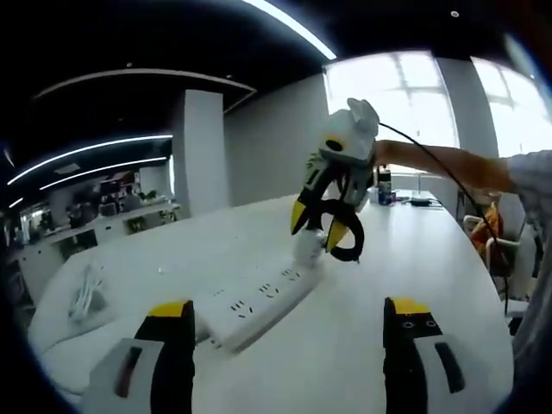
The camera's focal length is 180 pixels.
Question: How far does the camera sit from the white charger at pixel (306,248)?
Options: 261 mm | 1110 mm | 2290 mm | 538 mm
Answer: 261 mm

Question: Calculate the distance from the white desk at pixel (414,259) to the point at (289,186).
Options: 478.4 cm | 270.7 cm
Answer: 270.7 cm

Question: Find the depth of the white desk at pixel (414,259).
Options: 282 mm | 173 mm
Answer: 282 mm

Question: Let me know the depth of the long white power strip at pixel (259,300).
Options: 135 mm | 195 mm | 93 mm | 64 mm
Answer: 195 mm

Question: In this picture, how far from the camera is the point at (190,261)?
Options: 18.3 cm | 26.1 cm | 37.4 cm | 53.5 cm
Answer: 37.4 cm

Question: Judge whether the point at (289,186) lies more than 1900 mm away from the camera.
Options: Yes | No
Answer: Yes

